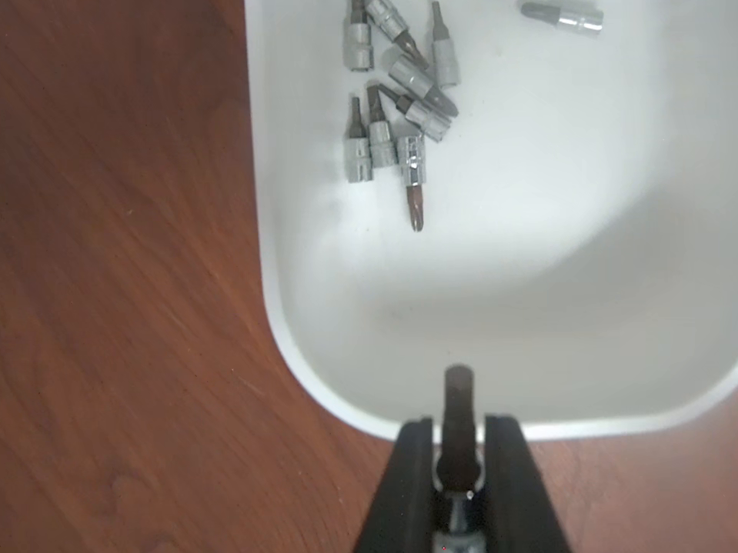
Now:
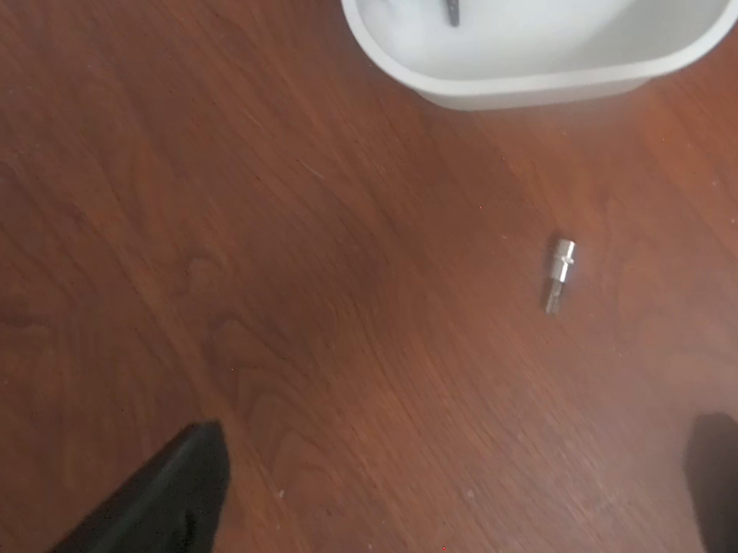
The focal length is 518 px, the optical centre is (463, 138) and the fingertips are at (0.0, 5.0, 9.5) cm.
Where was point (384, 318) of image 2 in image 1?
[333, 548]
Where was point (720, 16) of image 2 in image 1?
out of view
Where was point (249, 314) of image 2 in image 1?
[185, 537]
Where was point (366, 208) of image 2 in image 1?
[312, 431]
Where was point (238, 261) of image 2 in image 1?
[168, 481]
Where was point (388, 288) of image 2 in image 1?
[337, 517]
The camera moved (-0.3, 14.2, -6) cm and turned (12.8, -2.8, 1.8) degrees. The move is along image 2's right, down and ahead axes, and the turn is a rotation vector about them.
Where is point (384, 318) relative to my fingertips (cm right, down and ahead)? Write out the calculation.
Same point in image 1: (333, 548)
Lens distortion: small
Without the rotation = (333, 548) rotated by (-12.8, 2.8, -1.8) degrees = (349, 779)
Parallax in y = 779 - 318 = 461 px
Pixels from centre = 779 - 138 = 641 px
Depth = (focal length * move down - pixels from centre * move ahead) / parallax = (518 * 14.2 - 641 * (-6)) / 461 = (7355.6 - (-3846)) / 461 = 11201.6 / 461 = 24.3 cm
Right of the camera: about -3.7 cm
Down from the camera: about 7.9 cm
From the fingertips = (right, down, depth) - fingertips = (-3.7, 7.9, 24.3) - (0.0, 5.0, 9.5) = (-3.7, 2.9, 14.8) cm
Between the fingers? no
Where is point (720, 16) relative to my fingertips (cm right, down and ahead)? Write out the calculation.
Same point in image 1: out of view, so can't triangulate
Depth: about 19.8 cm
Right of the camera: about 9.8 cm
Down from the camera: about -4.4 cm
From the fingertips = (right, down, depth) - fingertips = (9.8, -4.4, 19.8) - (0.0, 5.0, 9.5) = (9.8, -9.4, 10.3) cm
Between the fingers? no
